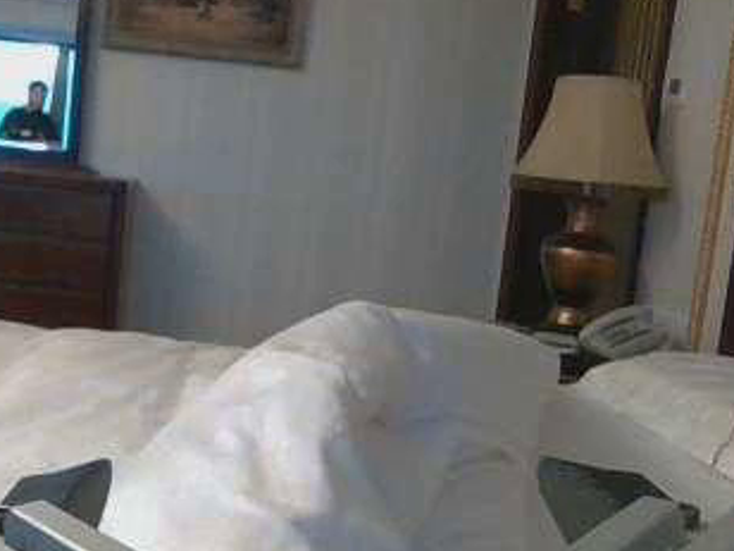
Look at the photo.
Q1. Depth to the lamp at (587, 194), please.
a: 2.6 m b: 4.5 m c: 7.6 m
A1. a

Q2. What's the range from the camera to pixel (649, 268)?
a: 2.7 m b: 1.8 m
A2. a

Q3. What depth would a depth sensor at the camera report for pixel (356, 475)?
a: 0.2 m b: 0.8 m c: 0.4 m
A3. c

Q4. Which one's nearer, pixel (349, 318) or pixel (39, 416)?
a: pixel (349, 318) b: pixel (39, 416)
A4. a

